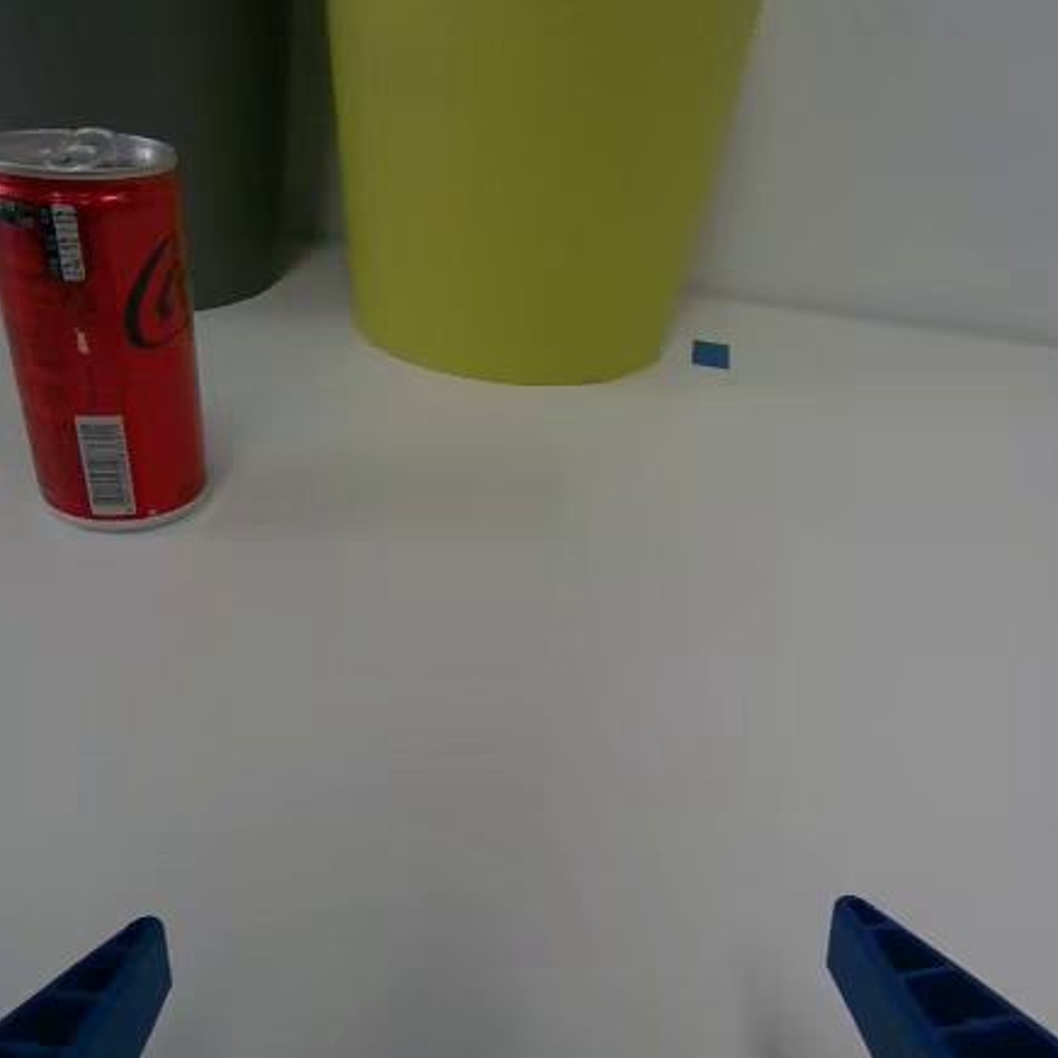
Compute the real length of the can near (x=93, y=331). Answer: 110 mm
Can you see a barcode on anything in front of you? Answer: Yes, there is a barcode near the bottom of the drink's side.
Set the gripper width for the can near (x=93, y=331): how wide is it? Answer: 50 mm
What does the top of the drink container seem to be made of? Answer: It seems to be made of shiny metal, probably aluminum.
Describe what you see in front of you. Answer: A red drink can stands on a white surface at the left, in front of a dark gray container. A yellow-green container is near the top center with a small blue square to its right, and a pale wall is behind. The tips of my two dark blue gripper fingers show at the bottom corners.
